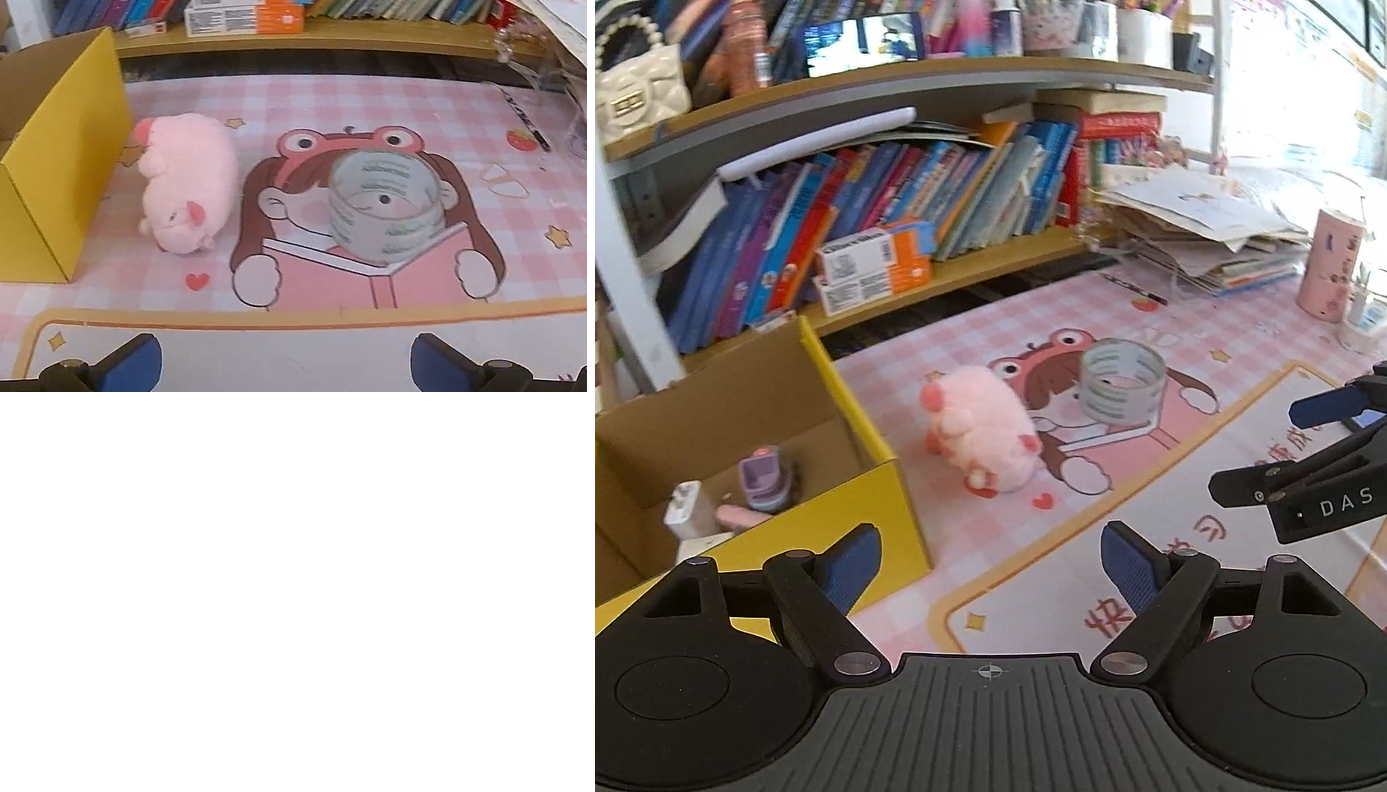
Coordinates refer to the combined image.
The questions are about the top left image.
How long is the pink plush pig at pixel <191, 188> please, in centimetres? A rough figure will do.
Around 10 cm.
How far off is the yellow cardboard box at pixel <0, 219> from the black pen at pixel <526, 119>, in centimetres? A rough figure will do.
Around 51 cm.
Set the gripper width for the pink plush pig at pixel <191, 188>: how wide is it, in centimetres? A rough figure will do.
Around 7 cm.
